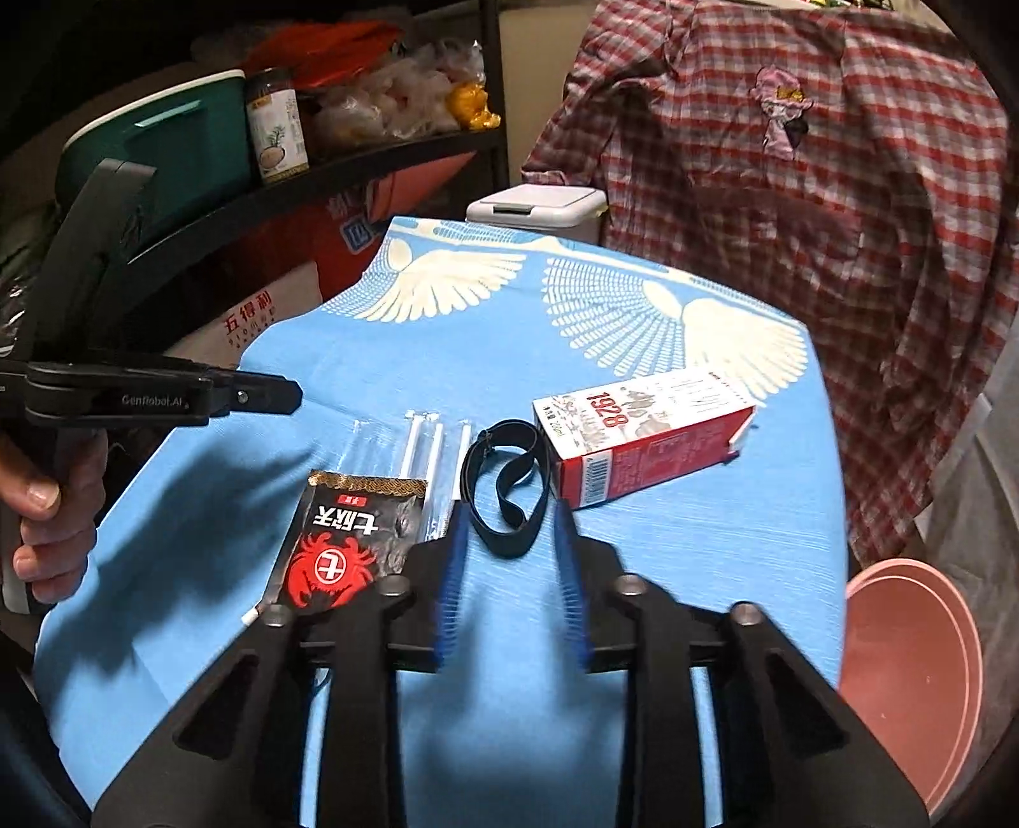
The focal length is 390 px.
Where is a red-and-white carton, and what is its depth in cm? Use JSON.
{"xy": [621, 438], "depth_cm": 17.6}
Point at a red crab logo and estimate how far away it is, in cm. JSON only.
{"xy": [330, 571], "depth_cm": 15.8}
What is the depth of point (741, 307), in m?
0.331
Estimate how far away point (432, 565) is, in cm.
8.8
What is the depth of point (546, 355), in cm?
29.6
